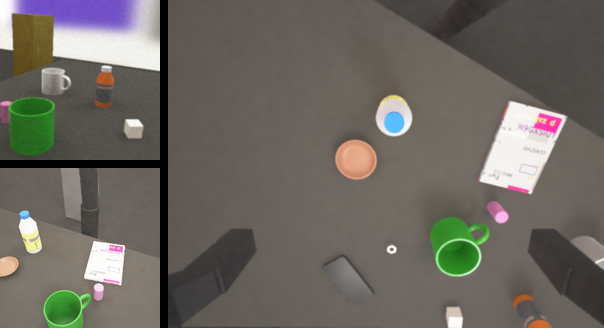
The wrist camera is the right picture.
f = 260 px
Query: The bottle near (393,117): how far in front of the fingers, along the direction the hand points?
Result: Roughly 296mm.
